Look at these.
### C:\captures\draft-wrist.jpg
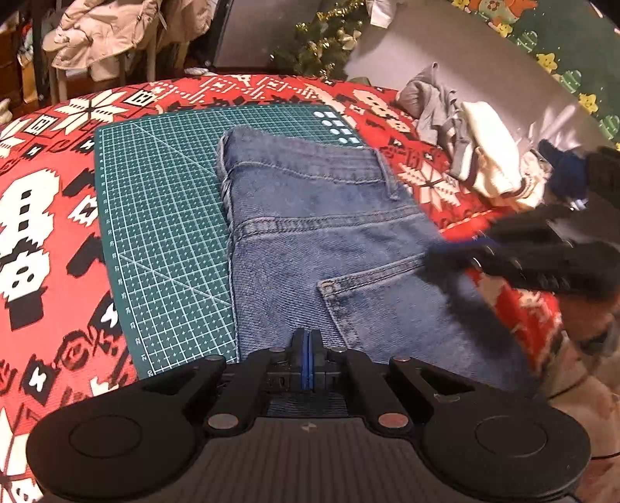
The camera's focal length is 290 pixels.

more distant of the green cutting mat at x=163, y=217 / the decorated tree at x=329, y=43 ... decorated tree
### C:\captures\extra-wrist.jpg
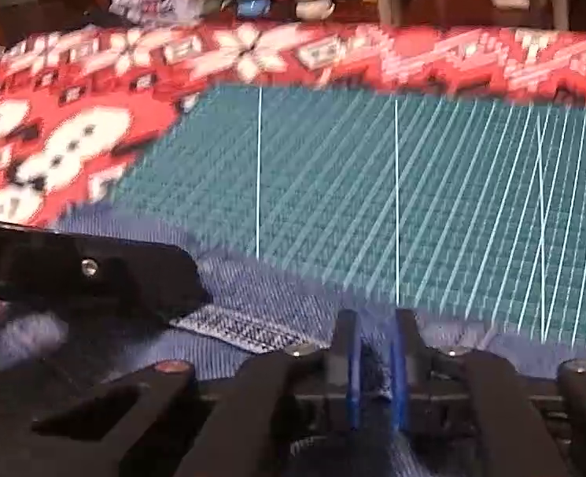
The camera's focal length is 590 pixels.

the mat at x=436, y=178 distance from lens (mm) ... 267
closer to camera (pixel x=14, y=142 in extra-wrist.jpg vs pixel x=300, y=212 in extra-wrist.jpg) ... pixel x=300, y=212 in extra-wrist.jpg
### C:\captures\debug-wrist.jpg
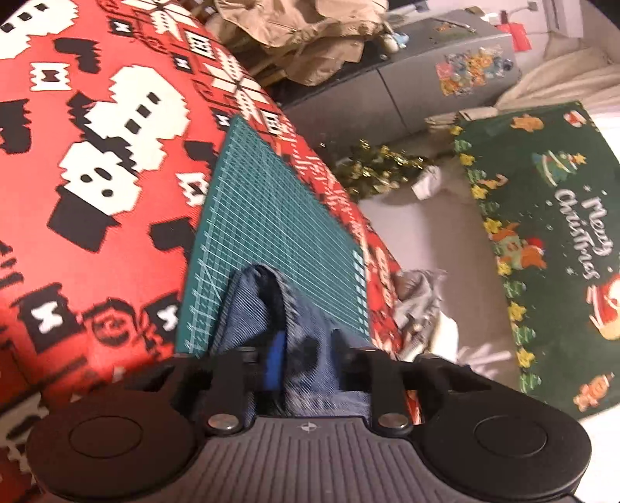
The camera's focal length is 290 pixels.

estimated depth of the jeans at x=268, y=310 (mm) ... 198
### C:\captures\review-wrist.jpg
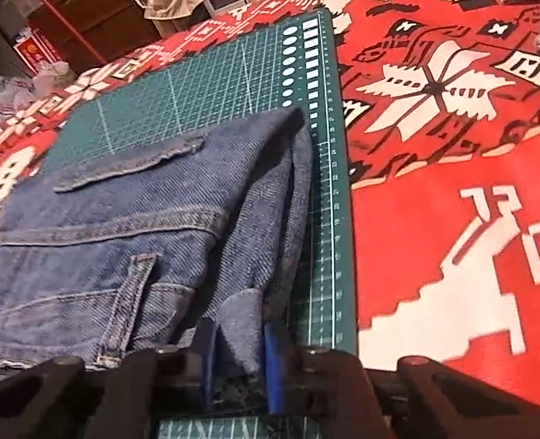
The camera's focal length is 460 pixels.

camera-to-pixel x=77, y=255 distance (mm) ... 224
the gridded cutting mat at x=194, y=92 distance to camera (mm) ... 372
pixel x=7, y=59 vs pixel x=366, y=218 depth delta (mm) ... 1978
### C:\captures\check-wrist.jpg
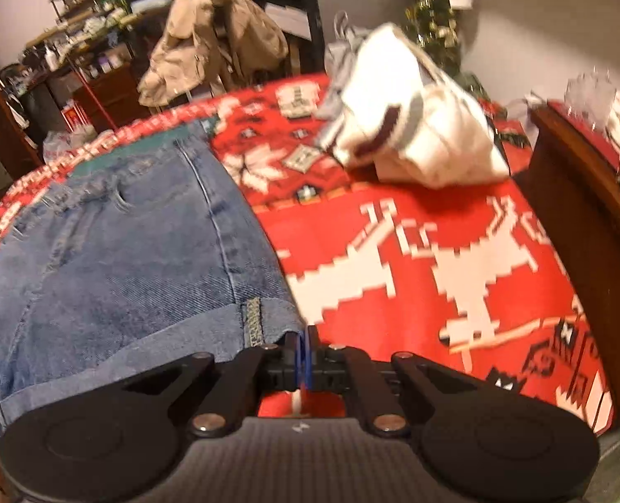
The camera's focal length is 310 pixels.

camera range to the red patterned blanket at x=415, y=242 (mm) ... 212
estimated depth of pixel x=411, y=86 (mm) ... 205
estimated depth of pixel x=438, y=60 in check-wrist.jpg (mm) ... 1100
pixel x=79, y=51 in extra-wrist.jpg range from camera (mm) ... 521
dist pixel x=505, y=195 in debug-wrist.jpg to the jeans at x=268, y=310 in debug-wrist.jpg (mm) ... 1249
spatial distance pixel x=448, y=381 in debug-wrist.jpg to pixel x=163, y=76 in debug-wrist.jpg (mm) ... 251
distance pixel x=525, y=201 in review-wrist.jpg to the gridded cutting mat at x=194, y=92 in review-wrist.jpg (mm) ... 280
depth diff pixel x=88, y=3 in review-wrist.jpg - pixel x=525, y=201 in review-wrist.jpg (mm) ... 1487
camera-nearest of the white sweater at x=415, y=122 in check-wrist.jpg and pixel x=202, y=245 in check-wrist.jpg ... white sweater at x=415, y=122 in check-wrist.jpg
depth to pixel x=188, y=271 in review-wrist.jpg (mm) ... 185
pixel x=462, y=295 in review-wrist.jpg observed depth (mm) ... 165
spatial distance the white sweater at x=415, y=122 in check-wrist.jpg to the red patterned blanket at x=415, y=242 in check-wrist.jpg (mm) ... 85
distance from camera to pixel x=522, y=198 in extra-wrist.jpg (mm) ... 241
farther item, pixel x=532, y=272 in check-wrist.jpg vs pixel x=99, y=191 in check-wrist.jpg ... pixel x=99, y=191 in check-wrist.jpg
